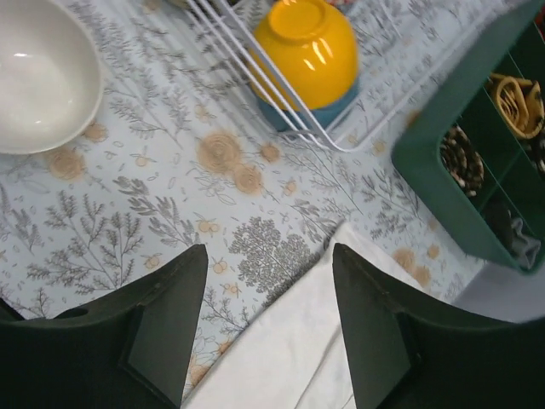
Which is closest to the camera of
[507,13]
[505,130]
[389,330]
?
[389,330]

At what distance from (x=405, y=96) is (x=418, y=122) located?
0.039 metres

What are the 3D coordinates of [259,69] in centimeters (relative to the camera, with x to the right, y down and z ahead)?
(-1.1, -11.5, 27.6)

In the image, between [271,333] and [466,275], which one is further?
[466,275]

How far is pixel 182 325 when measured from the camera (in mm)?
112

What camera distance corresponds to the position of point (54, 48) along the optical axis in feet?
0.954

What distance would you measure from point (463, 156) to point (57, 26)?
43.6 cm

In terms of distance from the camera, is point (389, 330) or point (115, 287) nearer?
point (389, 330)

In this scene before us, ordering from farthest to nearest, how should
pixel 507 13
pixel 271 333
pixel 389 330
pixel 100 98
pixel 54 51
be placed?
pixel 507 13
pixel 271 333
pixel 54 51
pixel 100 98
pixel 389 330

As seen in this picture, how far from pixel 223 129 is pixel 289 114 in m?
0.074

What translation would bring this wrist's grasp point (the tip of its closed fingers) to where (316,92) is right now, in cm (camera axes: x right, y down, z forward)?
(4.1, -12.4, 15.5)

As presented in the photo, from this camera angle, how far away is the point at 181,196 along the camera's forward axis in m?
0.339

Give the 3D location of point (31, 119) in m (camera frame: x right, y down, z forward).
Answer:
(-0.211, -0.077, 0.288)

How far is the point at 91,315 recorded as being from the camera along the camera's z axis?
0.231 ft

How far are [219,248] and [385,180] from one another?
22.6 centimetres

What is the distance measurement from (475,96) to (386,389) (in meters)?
0.423

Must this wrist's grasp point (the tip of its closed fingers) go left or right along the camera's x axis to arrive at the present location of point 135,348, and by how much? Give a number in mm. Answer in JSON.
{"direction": "left", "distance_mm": 29}

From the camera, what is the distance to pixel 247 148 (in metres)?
0.360

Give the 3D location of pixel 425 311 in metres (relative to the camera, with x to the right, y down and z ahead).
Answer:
(0.035, 0.023, 0.075)

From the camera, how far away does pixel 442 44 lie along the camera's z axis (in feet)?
1.457

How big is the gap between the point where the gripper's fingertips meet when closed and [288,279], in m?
0.248

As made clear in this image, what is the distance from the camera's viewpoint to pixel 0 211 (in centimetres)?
28.6

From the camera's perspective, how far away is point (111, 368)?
64 millimetres

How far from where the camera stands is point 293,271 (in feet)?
1.277

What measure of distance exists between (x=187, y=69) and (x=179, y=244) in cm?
17.6

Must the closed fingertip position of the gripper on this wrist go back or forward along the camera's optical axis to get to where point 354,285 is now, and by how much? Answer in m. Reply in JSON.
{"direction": "back", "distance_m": 0.036}

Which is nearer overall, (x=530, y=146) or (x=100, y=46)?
(x=100, y=46)
